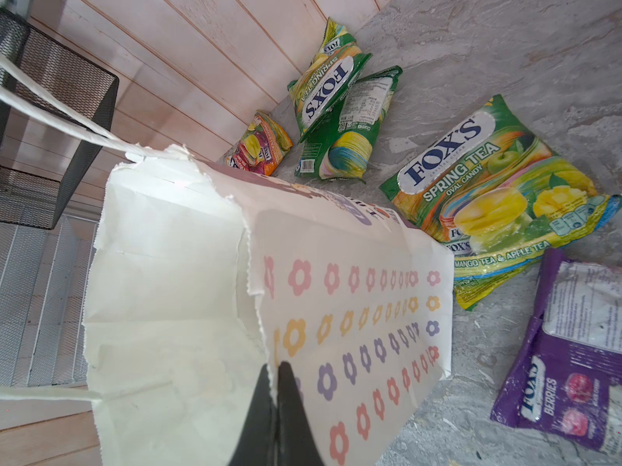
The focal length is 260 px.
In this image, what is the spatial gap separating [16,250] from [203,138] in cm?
48.2

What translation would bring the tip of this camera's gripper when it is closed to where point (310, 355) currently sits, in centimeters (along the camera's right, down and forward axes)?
(1.4, -0.5, 0.6)

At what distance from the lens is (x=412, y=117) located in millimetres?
350

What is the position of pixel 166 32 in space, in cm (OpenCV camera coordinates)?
(-21.8, -28.4, 36.0)

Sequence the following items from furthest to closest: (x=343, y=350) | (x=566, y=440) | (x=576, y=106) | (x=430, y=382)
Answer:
(x=576, y=106) > (x=566, y=440) > (x=430, y=382) > (x=343, y=350)

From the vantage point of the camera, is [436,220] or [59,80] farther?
[59,80]

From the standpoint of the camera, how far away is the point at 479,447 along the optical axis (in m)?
0.257

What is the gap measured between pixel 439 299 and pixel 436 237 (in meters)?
0.065

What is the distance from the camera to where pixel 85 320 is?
0.507ft

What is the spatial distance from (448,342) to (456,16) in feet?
1.169

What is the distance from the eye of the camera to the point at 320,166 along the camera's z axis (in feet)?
1.248

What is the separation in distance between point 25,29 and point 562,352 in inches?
24.11

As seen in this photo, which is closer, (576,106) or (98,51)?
(576,106)

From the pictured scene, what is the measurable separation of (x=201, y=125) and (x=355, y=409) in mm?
547

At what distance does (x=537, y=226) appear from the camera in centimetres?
23.9

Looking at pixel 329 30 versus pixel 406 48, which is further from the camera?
pixel 329 30

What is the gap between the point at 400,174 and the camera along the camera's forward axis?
1.049 feet

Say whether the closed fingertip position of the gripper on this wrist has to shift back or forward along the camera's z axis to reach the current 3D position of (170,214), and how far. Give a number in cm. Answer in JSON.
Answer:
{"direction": "forward", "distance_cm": 8.5}

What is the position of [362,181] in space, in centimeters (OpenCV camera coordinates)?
(6.6, -6.6, 36.4)

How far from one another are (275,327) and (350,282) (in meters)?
0.052

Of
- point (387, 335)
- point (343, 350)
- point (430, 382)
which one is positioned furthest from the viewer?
point (430, 382)

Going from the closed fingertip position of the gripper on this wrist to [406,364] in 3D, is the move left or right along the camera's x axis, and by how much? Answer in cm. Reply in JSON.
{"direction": "right", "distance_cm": 7.2}

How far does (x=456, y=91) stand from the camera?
0.326 metres

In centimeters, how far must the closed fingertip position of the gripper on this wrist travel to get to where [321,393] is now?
2.0

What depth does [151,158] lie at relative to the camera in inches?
4.81

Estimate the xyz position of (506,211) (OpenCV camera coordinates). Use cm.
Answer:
(16.5, -1.7, 25.0)

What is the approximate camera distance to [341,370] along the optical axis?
0.114 m
